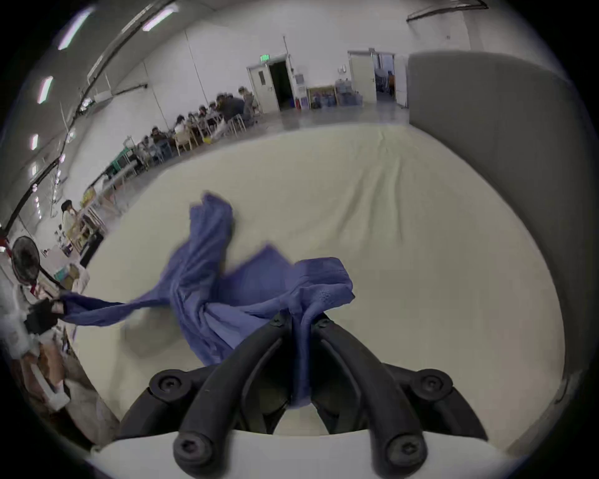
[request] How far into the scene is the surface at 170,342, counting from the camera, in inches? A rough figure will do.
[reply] Its depth is about 10 inches.
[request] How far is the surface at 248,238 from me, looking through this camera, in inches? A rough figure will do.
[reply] I'd say 15 inches.
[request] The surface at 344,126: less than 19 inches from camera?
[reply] no
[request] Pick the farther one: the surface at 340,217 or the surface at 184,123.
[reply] Probably the surface at 184,123.
